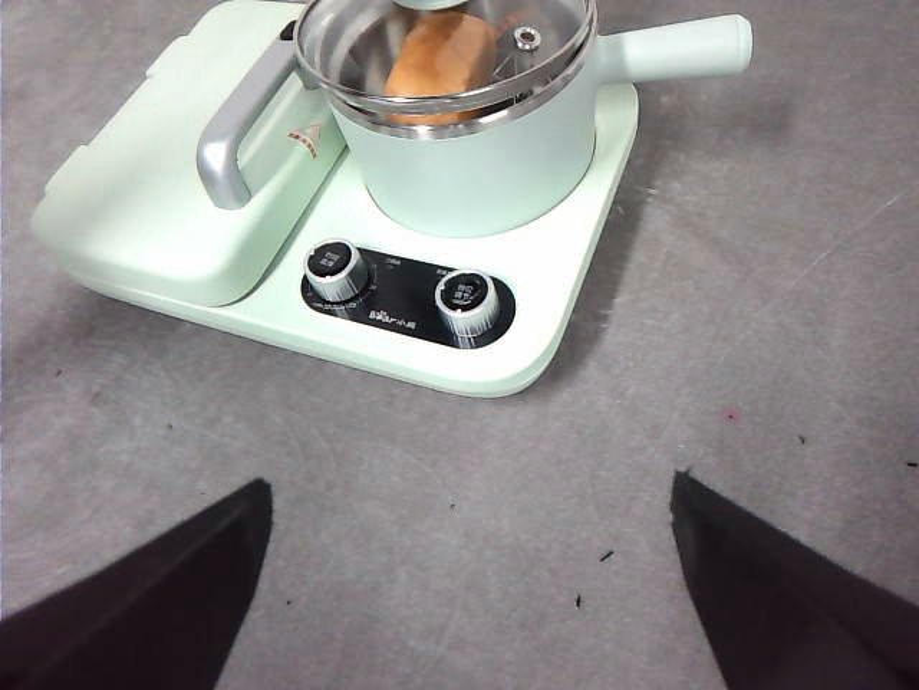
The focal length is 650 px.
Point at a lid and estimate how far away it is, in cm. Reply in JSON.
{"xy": [338, 43], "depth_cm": 36.8}
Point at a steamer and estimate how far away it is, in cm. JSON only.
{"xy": [481, 158], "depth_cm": 34.1}
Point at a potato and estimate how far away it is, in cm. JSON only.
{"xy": [438, 58], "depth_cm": 35.2}
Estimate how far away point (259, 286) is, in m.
0.40
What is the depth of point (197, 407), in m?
0.43
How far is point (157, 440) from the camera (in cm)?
42.1
